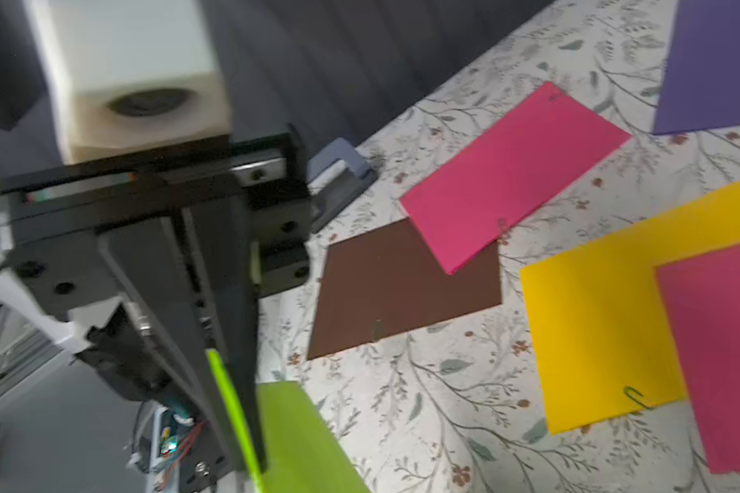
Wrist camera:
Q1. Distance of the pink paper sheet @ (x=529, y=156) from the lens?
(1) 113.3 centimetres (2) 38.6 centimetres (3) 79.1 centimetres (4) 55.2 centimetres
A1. 4

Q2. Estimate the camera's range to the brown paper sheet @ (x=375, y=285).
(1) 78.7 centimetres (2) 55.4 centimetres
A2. 2

